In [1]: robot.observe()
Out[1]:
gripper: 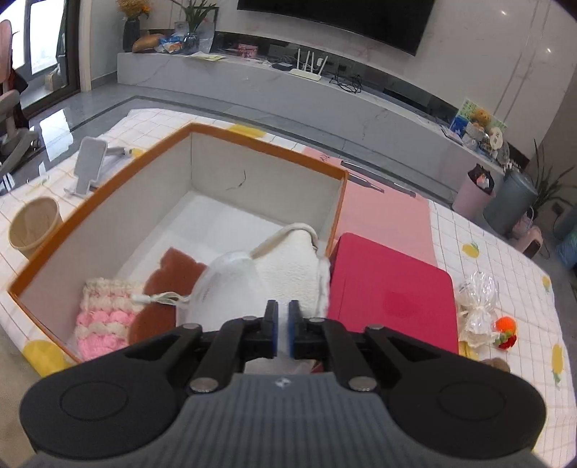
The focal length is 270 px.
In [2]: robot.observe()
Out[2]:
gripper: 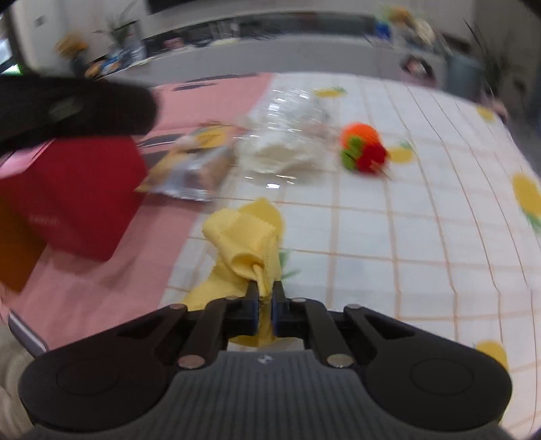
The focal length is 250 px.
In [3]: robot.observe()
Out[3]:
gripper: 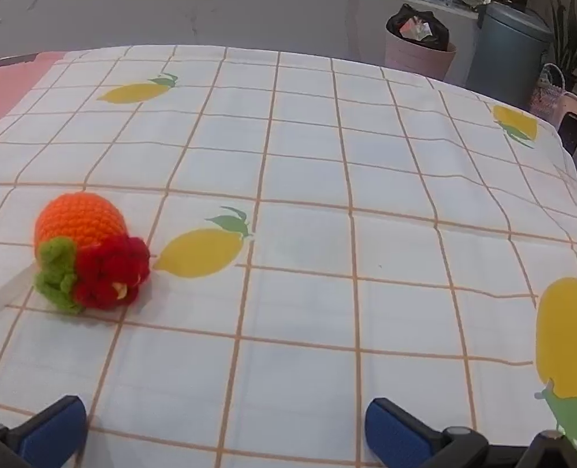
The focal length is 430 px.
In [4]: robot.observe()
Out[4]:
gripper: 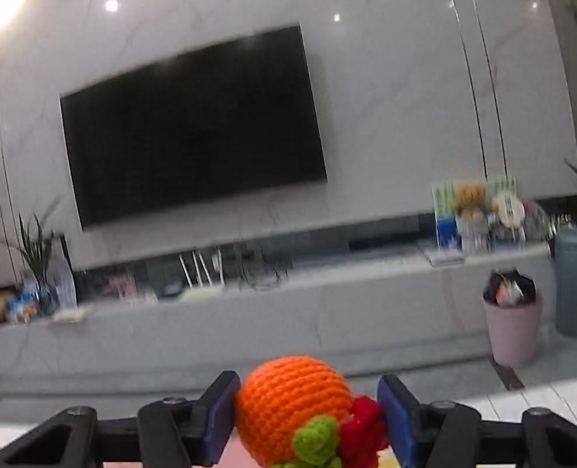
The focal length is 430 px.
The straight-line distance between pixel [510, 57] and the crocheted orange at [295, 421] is 1.977 m.
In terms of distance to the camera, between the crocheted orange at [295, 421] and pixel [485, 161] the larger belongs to pixel [485, 161].
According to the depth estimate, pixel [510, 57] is 1.632 m from the camera.
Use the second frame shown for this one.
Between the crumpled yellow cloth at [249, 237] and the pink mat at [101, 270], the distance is 0.137 m.
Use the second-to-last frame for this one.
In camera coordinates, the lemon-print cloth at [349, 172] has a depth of 0.250 m.
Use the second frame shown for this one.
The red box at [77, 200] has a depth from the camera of 0.150 m.
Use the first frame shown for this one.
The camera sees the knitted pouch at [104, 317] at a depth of 0.195 m.
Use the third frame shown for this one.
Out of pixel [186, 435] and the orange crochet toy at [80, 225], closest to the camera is pixel [186, 435].
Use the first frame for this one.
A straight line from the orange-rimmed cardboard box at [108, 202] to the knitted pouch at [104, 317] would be 0.105 m long.
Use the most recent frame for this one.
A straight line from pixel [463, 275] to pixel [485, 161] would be 0.533 m long.
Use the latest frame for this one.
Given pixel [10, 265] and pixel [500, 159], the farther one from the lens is pixel [10, 265].
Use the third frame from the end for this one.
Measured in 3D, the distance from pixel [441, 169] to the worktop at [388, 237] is 0.122 m.
